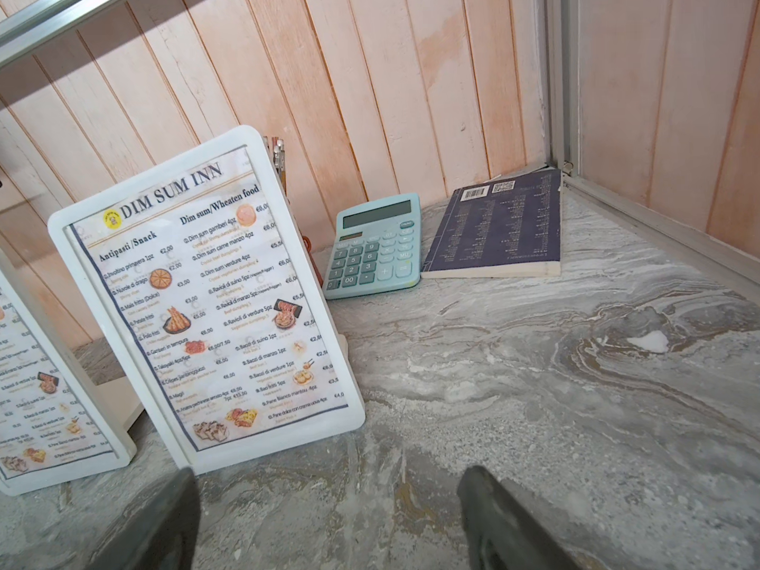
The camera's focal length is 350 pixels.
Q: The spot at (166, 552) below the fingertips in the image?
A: yep
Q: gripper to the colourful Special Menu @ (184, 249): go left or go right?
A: left
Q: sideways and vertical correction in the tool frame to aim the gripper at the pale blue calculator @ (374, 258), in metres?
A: right by 0.045m, down by 0.080m
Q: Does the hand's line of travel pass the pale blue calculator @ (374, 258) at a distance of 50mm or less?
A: nope
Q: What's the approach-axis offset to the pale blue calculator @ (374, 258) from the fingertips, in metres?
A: 0.346m
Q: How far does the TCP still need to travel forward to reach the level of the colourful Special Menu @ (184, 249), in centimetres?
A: 18.2cm
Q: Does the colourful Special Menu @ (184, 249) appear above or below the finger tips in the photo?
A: above
